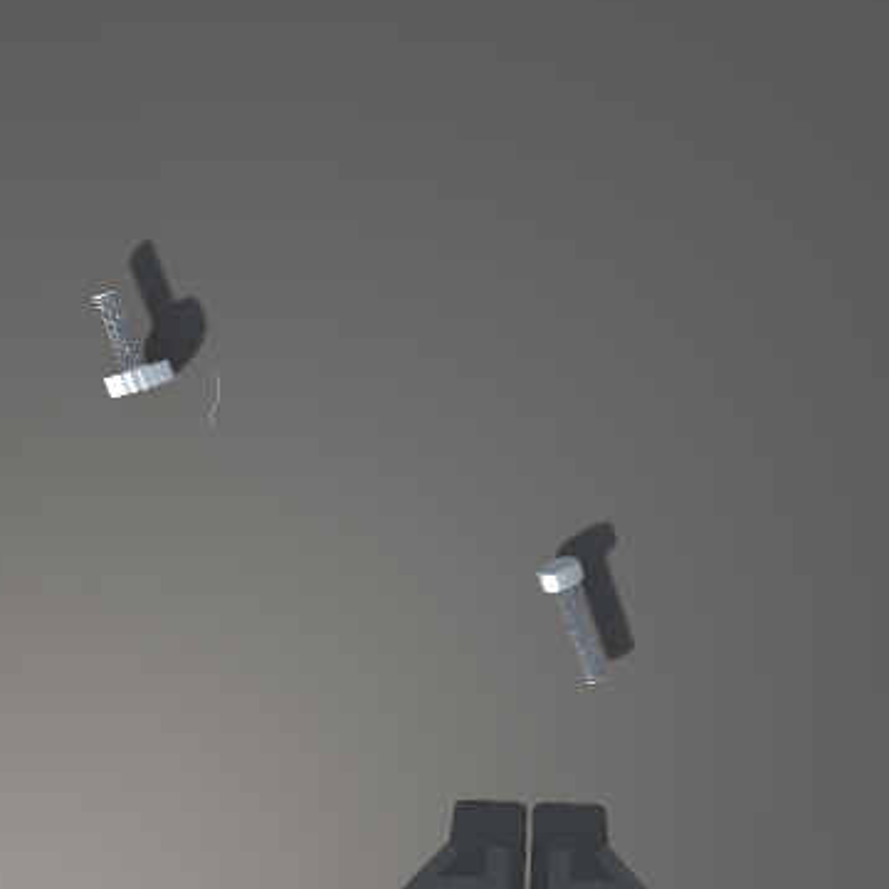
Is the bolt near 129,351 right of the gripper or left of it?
left
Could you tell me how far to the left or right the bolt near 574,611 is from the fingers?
right: 0.8 centimeters
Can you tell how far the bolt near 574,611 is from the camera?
roughly 21.0 centimeters
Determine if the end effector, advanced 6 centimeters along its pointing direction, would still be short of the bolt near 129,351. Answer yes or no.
yes
